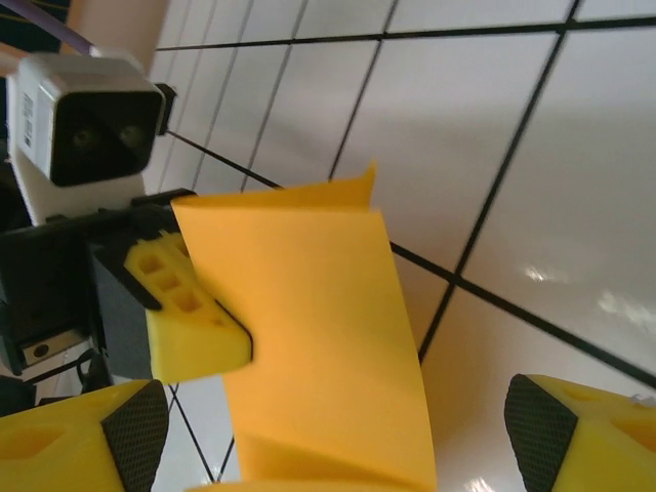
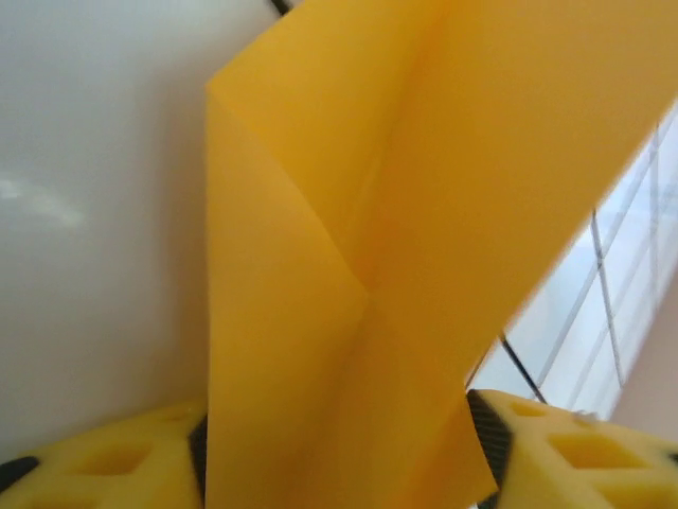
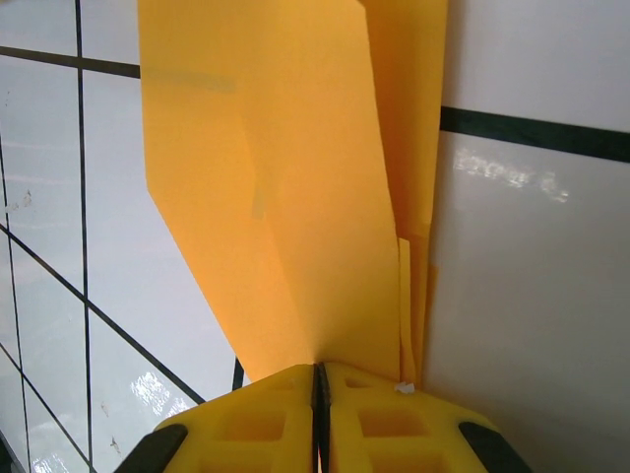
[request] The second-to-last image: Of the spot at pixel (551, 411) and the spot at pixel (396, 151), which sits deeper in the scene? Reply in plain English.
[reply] Of the spot at pixel (551, 411) and the spot at pixel (396, 151), the one farther from the camera is the spot at pixel (396, 151).
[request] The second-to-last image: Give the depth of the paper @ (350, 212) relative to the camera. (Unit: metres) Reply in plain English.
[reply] The paper @ (350, 212) appears at a camera distance of 0.111 m.
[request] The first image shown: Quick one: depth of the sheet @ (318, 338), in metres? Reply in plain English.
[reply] Relative to the camera, the sheet @ (318, 338) sits at a depth of 0.128 m.
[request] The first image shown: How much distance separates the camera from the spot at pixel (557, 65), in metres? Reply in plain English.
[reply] The distance from the camera to the spot at pixel (557, 65) comes out to 0.145 m.
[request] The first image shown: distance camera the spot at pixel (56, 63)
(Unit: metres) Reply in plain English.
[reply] The spot at pixel (56, 63) appears at a camera distance of 0.139 m.
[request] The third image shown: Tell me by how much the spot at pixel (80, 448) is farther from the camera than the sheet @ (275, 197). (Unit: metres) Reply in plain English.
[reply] The camera's distance to the spot at pixel (80, 448) is greater than its distance to the sheet @ (275, 197) by 0.121 m.
